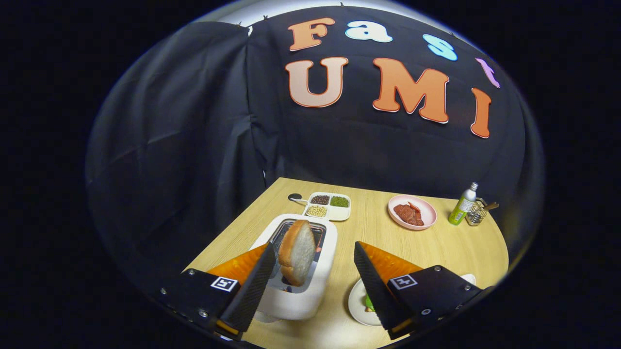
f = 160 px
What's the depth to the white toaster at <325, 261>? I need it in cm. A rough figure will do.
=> 19
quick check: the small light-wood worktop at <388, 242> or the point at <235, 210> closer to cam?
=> small light-wood worktop at <388, 242>
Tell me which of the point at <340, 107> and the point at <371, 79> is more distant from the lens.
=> point at <340, 107>
